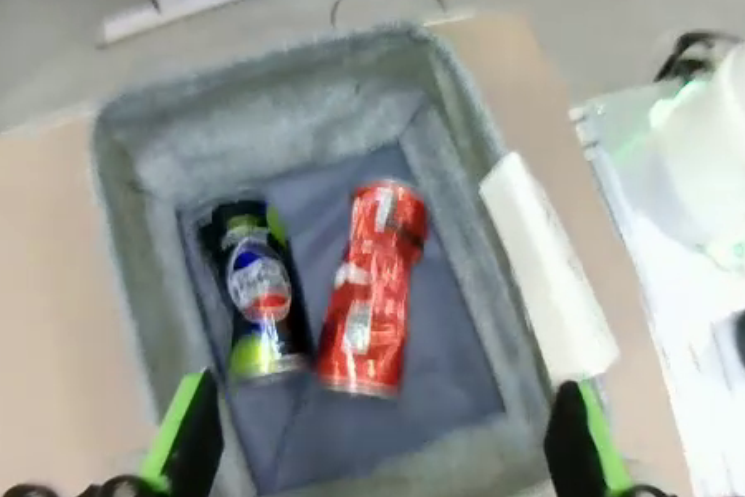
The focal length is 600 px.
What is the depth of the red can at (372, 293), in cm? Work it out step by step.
Actual size ~ 12.7 cm
Endpoints: (355, 394), (391, 181)
Size in the image = sqrt((391 - 355)**2 + (394 - 181)**2) = 216 px
Distance from the camera = focal length * actual size / size in the image = 600 * 12.7 / 216 = 35.3 cm
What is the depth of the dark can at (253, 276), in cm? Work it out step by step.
Actual size ~ 10.8 cm
Endpoints: (238, 199), (273, 375)
Size in the image = sqrt((273 - 238)**2 + (375 - 199)**2) = 179 px
Distance from the camera = focal length * actual size / size in the image = 600 * 10.8 / 179 = 36.2 cm
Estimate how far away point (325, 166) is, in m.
0.418
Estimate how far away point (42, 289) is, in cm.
40.9
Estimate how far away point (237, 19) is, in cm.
148.6
